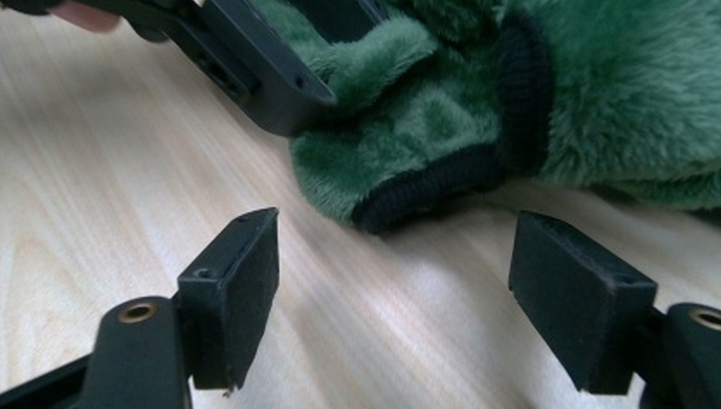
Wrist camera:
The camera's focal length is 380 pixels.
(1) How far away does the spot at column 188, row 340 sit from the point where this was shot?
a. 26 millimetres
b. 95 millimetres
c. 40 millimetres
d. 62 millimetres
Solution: d
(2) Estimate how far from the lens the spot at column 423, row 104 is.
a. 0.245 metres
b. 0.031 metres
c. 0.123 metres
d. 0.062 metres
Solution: c
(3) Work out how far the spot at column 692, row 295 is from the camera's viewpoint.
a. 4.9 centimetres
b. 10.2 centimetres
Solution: b
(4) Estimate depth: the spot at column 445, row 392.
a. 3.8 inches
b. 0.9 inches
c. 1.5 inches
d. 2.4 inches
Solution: a
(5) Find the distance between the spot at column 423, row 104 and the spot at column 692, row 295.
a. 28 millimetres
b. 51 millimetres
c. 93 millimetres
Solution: c
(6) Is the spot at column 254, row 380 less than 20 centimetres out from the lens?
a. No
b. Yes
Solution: b
